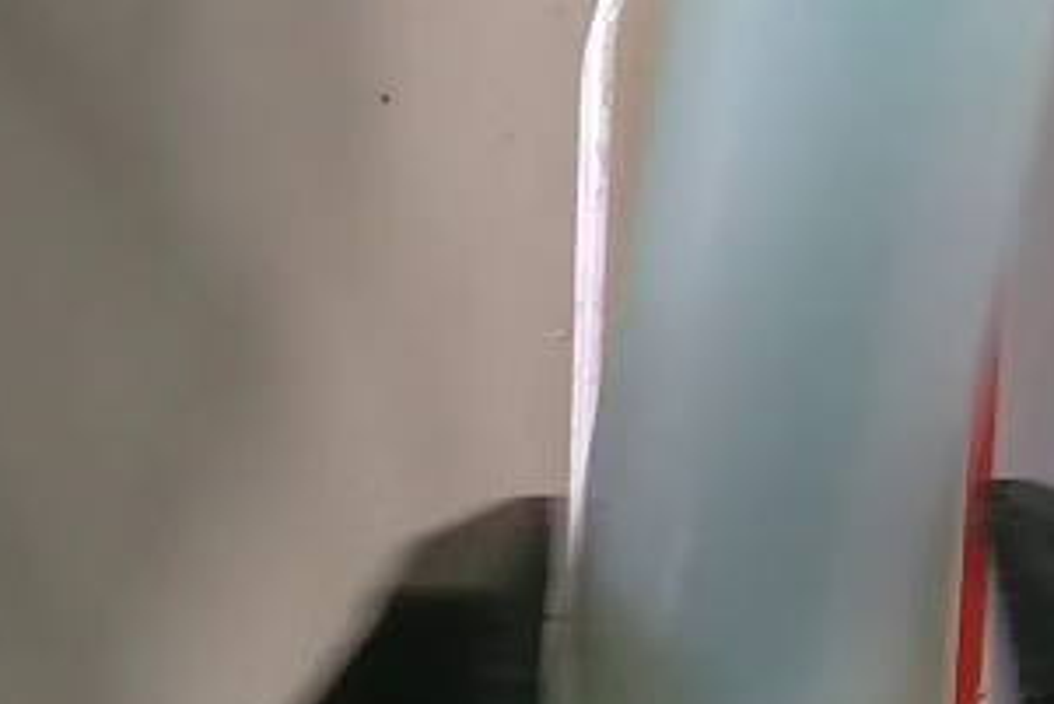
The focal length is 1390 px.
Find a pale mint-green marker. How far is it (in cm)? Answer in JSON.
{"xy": [807, 274], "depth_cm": 8.7}
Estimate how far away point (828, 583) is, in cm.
9.2
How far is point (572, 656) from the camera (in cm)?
9.6
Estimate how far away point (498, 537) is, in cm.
9.2
